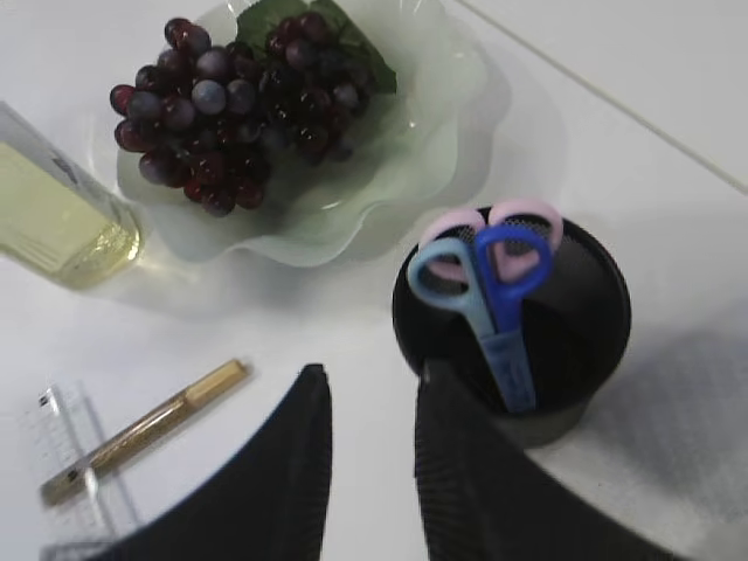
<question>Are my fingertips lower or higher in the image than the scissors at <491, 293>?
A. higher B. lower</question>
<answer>B</answer>
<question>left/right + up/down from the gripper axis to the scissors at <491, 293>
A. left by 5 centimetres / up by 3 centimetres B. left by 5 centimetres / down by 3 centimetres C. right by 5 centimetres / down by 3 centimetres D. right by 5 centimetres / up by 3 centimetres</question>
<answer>C</answer>
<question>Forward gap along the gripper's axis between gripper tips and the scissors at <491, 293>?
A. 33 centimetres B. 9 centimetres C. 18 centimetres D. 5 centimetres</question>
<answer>B</answer>
